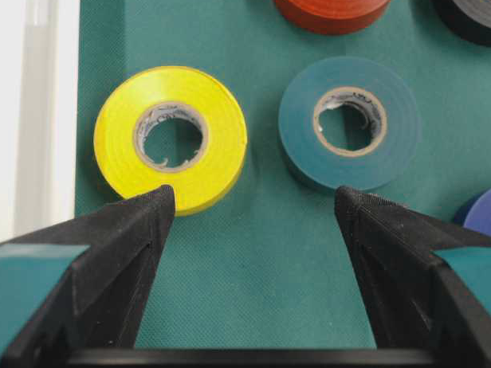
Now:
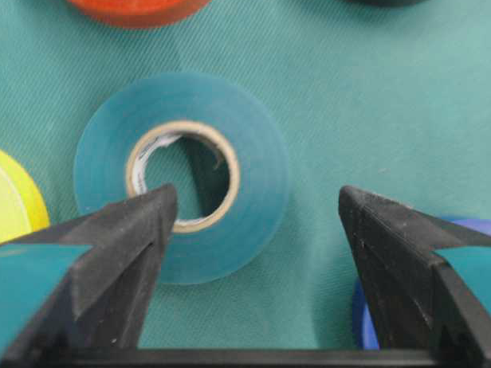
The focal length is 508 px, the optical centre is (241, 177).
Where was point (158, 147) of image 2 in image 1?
[326, 108]
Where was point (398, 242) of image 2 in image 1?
on the gripper
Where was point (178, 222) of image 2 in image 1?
[342, 149]
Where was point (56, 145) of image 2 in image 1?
[259, 95]
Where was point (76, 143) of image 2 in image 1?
[272, 97]
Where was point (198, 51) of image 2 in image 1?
[359, 53]
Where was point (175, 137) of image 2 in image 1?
[340, 102]
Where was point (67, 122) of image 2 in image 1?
[268, 82]
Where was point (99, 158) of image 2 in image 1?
[297, 100]
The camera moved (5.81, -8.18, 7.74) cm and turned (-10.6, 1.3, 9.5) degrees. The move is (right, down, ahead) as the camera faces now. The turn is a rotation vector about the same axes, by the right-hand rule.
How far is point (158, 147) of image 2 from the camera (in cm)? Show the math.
In image 1: (326, 108)
Lens distortion: small
Without the rotation = (326, 108) rotated by (10.6, -1.3, -9.5) degrees = (297, -4)
Disparity in y = -4 − 147 = -151 px
Pixels from centre = -4 − 177 = -181 px
Depth = (focal length × move down − pixels from centre × move ahead) ÷ disparity = (508 × (-8.18) − (-181) × 7.74) ÷ (-151) = (-4155.44 − (-1400.94)) ÷ (-151) = -2754.5 ÷ (-151) = 18.2 cm
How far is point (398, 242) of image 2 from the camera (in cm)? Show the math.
In image 1: it moves with the camera, so can't triangulate
Depth by eye ≈ 11.7 cm
